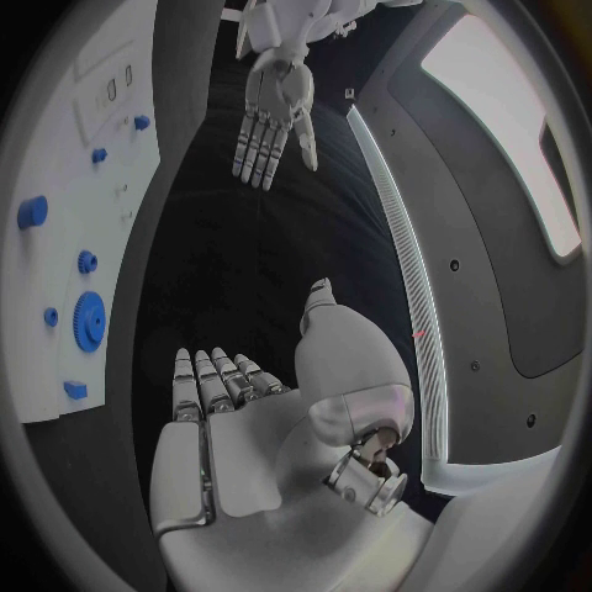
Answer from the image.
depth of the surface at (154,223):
30.3 centimetres.
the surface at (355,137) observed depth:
165.4 centimetres.
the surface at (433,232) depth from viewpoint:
96.2 centimetres.
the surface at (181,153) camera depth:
36.2 centimetres.
